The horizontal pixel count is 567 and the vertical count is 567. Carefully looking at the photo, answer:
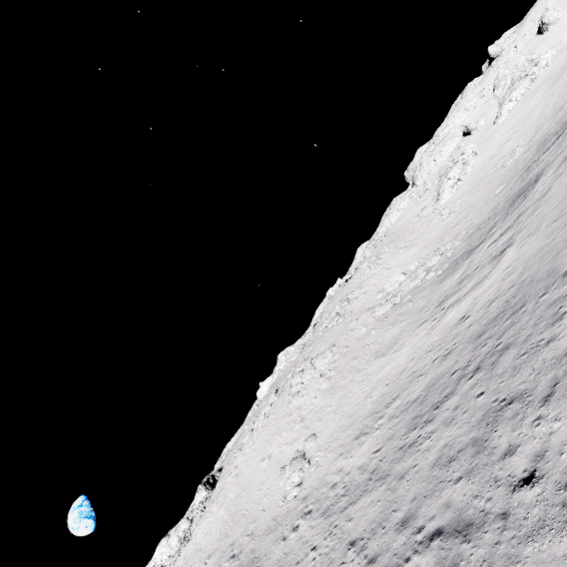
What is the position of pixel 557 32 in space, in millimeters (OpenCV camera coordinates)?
(40486, -36827, 47922)

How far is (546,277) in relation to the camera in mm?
12934

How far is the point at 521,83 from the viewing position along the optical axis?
46390mm

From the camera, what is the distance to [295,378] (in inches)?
1425

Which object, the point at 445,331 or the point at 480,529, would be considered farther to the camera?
the point at 445,331

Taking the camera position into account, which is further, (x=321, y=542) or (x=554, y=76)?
(x=554, y=76)

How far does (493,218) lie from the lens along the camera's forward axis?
27588 millimetres

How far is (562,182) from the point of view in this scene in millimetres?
19082

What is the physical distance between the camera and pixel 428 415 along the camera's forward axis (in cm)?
1360

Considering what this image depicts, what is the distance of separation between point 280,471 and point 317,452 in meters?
4.89

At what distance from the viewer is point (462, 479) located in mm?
8991

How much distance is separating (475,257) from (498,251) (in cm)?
349

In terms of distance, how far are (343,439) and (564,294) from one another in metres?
15.1

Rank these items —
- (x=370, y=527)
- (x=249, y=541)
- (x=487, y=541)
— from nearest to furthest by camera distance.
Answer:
(x=487, y=541)
(x=370, y=527)
(x=249, y=541)

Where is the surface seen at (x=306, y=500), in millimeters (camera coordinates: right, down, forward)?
(1473, 13224, 18788)

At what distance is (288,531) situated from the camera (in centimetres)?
1785

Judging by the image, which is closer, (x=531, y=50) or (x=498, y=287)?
(x=498, y=287)

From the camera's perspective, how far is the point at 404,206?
61.5m

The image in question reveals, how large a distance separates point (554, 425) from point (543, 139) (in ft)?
118

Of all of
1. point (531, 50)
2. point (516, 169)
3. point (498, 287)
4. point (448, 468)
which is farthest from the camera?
point (531, 50)

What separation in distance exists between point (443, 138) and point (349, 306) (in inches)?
1786

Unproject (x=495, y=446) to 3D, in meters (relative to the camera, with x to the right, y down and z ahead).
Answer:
(6.07, 4.67, 8.77)

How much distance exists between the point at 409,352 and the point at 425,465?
11.1 m
